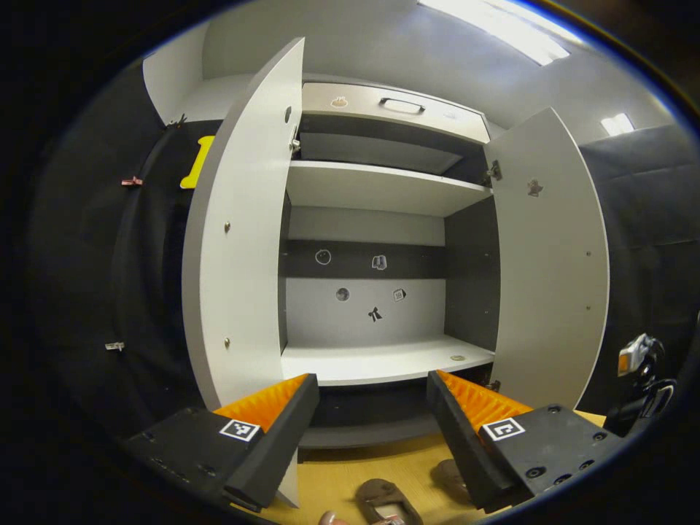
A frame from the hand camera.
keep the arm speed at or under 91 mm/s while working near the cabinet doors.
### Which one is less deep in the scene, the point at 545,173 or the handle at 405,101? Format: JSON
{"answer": "point at 545,173"}

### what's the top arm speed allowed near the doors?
the arm can go up to 91 mm/s near the cabinet doors.

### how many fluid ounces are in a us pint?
there are 16 us fluid ounces in a us pint.

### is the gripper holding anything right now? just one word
nothing

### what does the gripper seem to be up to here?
it seems to be facing an open cabinet, but the exact task isn't clear.

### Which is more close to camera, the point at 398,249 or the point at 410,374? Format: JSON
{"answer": "point at 410,374"}

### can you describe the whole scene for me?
a wide fisheye view shows a white and grey cabinet with both doors open and a drawer above them. the shelves are mostly empty, with a few small sticker-like marks on the back panel. a black gripper with orange pads reaches in from the bottom, over a yellowish wood floor.

